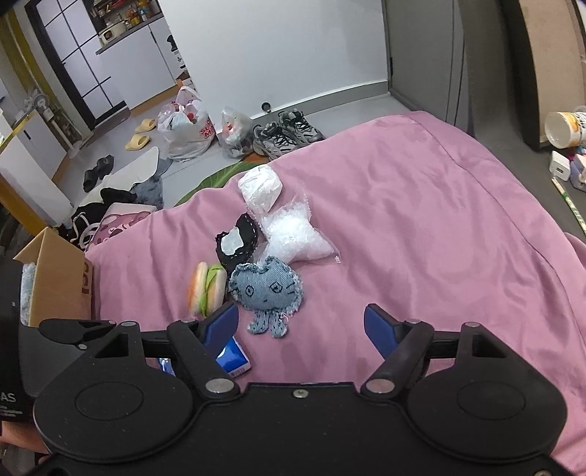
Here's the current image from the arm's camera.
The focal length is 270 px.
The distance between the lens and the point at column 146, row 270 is 28.5 centimeters.
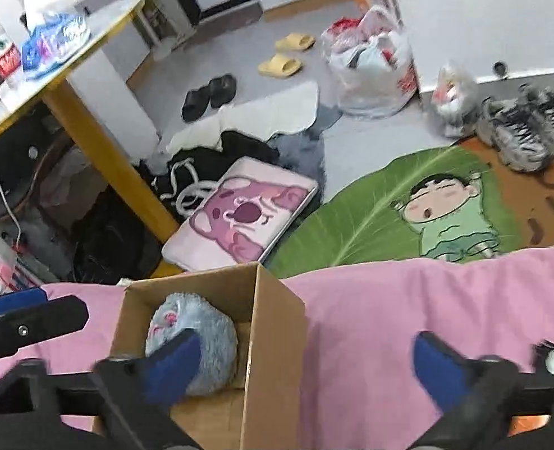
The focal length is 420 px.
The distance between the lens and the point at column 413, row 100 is 128.6 centimeters.
